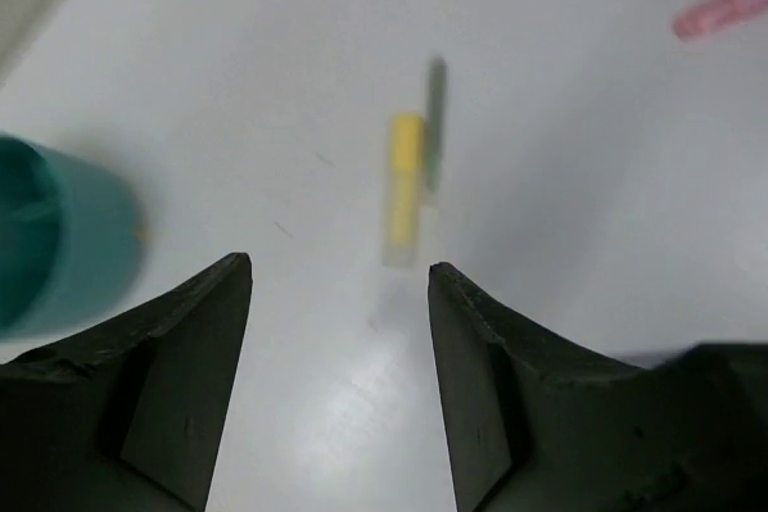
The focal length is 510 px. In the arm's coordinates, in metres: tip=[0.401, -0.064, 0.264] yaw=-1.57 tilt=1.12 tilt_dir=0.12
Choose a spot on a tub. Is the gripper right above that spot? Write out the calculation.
Tub: pixel (36, 235)
Where the gripper would land: (425, 304)
Error right in the image ~ -0.268 m
Error up in the image ~ 0.045 m
Image right, in the arm's axes = (cos(yaw), sin(yaw)) = (cos(-1.57), sin(-1.57)) = (0.001, -1.000)
Image up, in the arm's axes = (-sin(yaw), cos(yaw)) = (1.000, 0.001)
Move = error right * image right + error up * image up = -0.268 * (0.001, -1.000) + 0.045 * (1.000, 0.001) = (0.045, 0.268) m
Target = tip + move = (0.401, -0.064) + (0.045, 0.268) = (0.446, 0.204) m
Length of the move = sqrt(0.045**2 + 0.268**2) = 0.272 m
Lined up (within 0.02 m)? 0.272 >= 0.02, so no
